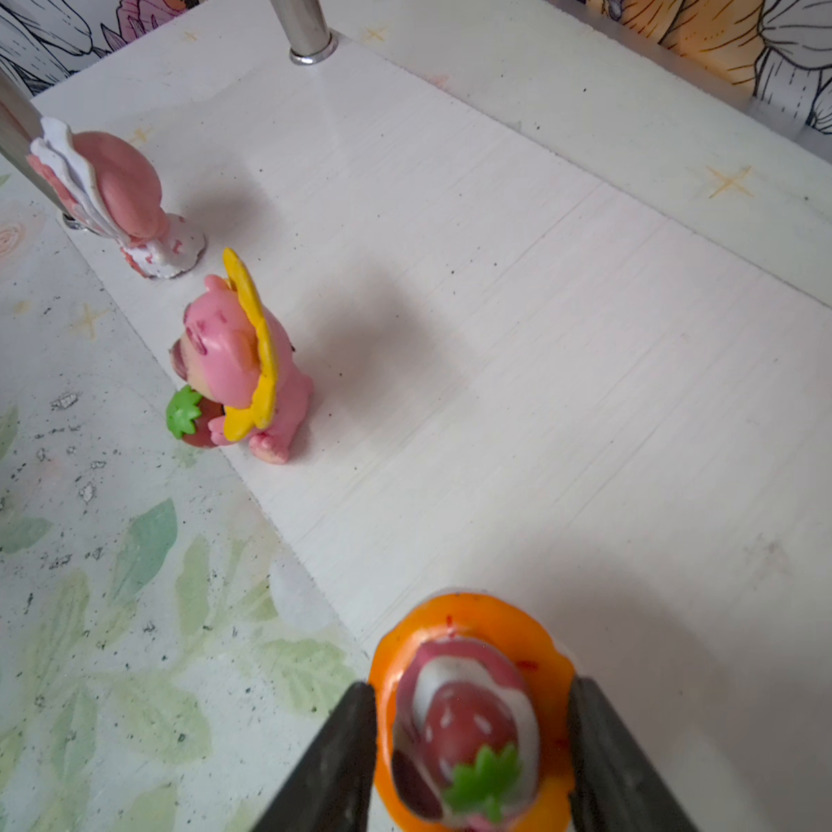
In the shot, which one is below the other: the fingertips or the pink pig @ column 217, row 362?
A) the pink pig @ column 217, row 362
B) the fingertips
B

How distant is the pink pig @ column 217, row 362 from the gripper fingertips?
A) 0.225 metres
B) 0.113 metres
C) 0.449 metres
B

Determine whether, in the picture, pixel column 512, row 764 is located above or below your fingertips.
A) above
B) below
B

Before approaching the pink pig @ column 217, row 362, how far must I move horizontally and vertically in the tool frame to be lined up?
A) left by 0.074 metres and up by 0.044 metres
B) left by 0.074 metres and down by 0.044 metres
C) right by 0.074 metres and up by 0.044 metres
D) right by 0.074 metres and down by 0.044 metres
A

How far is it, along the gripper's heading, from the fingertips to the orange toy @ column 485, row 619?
0.016 metres

